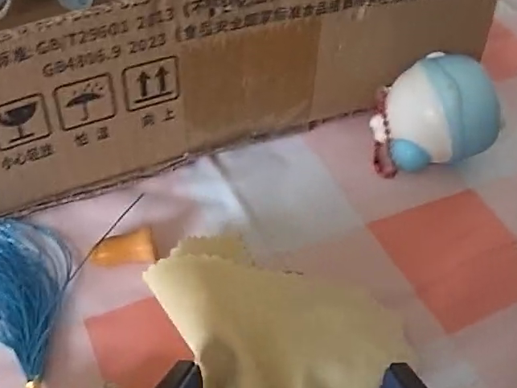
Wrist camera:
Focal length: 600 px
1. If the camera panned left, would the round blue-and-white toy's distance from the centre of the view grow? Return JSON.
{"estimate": "yes"}
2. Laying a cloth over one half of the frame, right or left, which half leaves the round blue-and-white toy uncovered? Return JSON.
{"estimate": "left"}
